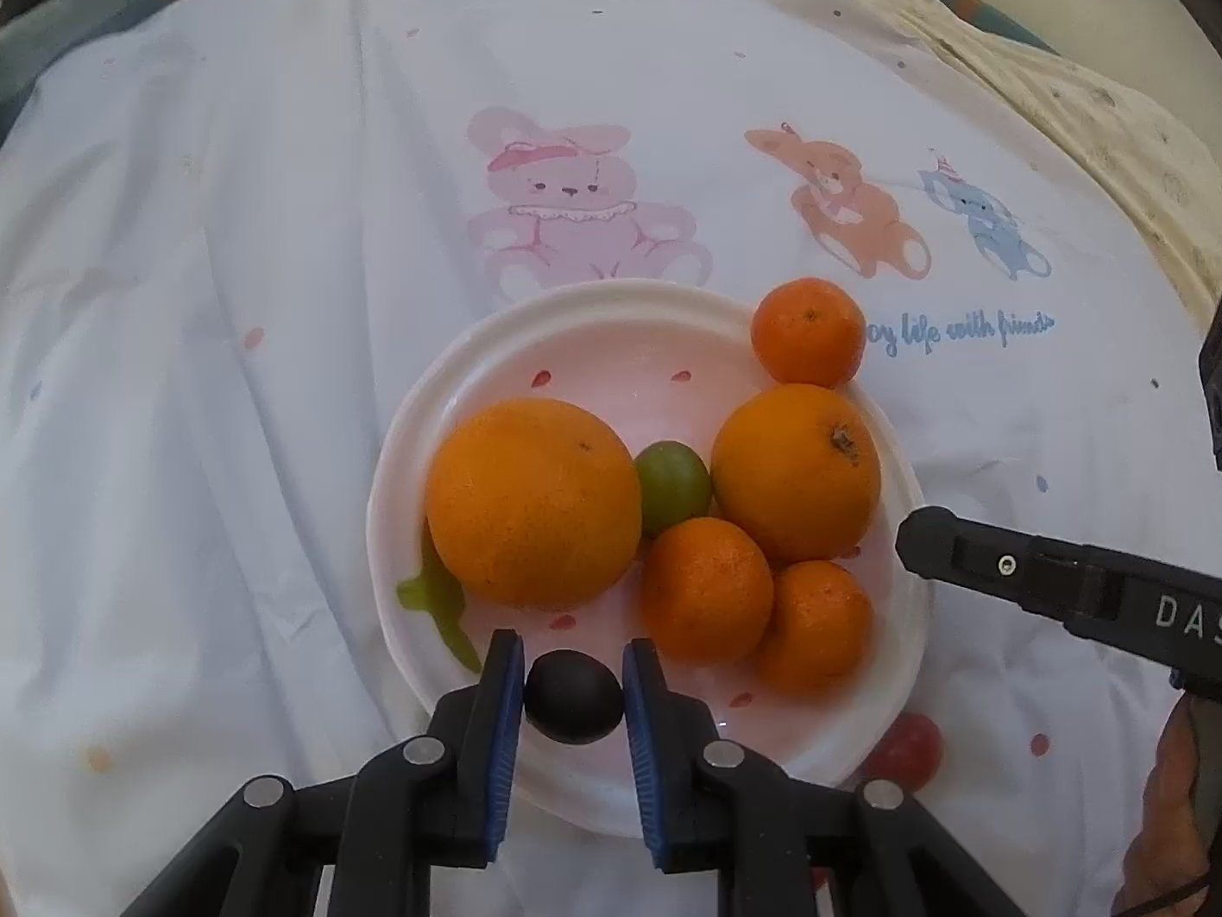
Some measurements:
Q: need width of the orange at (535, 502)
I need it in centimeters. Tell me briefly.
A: For the orange at (535, 502), the width is 6.1 centimeters.
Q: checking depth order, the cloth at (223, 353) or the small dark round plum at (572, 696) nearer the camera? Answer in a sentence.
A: Of the small dark round plum at (572, 696) and the cloth at (223, 353), the one nearer the lens is the small dark round plum.
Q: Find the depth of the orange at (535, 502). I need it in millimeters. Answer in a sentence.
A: The orange at (535, 502) appears at a camera distance of 133 millimeters.
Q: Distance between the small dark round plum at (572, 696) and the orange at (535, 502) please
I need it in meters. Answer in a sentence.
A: The orange at (535, 502) lies at a distance from the small dark round plum at (572, 696) of about 0.049 meters.
